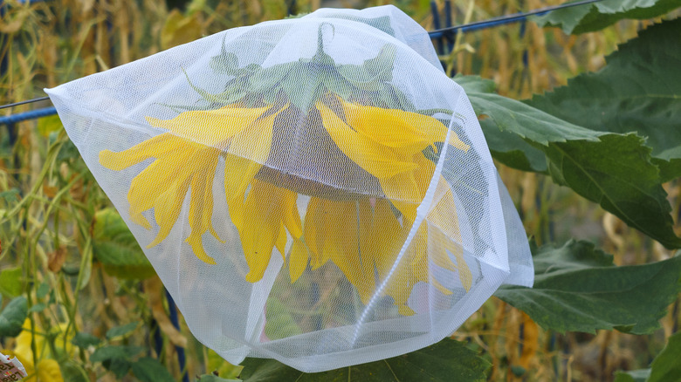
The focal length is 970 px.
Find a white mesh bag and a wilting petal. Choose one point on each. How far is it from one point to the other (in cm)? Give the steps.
White mesh bag: at (305, 187), depth ≈ 59.6 cm
Wilting petal: at (398, 127), depth ≈ 59.4 cm
Gap across the image ≈ 6.8 cm
Depth gap = 59.6 − 59.4 = 0.2 cm
Total distance = √(gap across the image² + depth gap²) = √(6.8² + 0.2²) = 6.8 cm
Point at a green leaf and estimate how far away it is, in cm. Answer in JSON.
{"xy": [520, 116], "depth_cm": 73.6}
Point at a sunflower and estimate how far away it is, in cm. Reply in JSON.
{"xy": [278, 189], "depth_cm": 59.8}
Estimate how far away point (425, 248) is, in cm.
57.6
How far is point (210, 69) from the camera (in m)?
0.63
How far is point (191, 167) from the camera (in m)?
0.60
